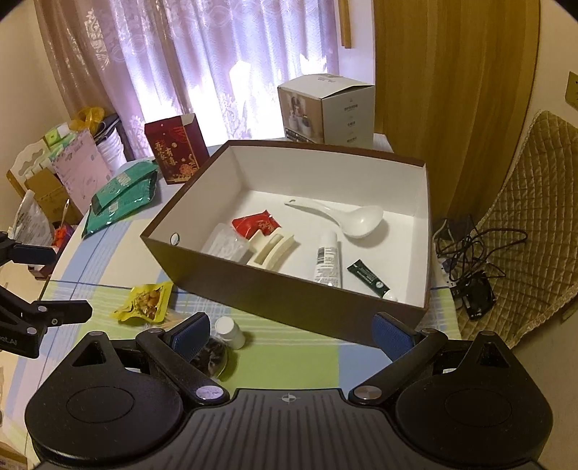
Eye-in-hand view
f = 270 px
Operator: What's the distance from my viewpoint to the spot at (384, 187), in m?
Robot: approx. 0.415 m
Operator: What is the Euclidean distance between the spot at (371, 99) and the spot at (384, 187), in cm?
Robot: approx. 17.9 cm
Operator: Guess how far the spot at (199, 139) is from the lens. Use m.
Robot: approx. 0.546 m
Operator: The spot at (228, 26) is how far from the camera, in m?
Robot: approx. 1.023 m
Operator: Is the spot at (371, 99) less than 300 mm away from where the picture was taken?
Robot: no
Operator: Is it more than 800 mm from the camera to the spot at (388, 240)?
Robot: no
